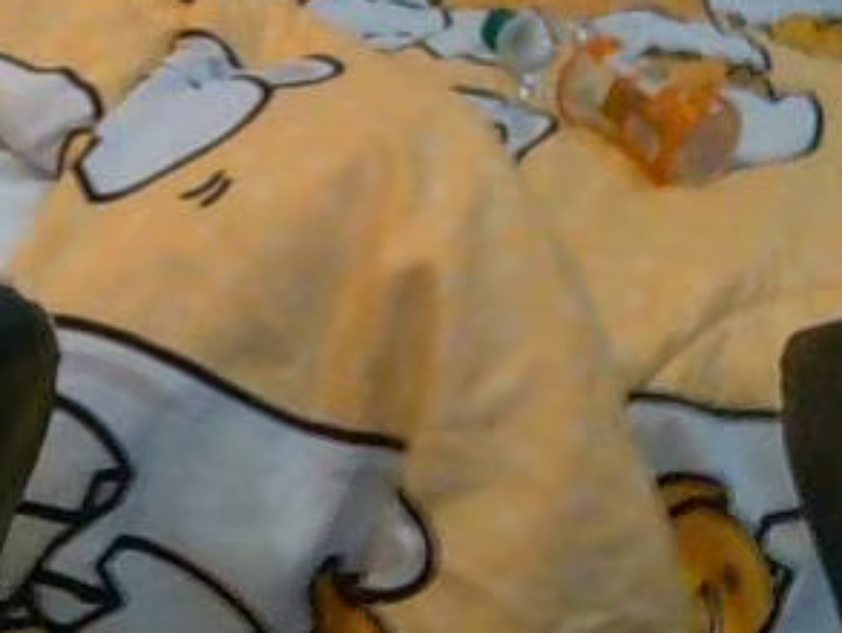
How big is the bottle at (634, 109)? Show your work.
Physical size ~ 10.5 cm
Endpoints: (558, 91), (740, 134)
Apparent size = sqrt((740 - 558)**2 + (134 - 91)**2) = 187 px
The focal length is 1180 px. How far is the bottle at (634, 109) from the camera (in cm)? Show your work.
Depth = focal length * physical size / apparent size = 1180 * 10.5 / 187 = 66.3 cm
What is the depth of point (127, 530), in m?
0.463
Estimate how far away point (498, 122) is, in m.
0.659
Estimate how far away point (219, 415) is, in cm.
46.9
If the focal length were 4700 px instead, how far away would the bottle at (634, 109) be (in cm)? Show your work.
Depth = focal length * physical size / apparent size = 4700 * 10.5 / 187 = 263.9 cm
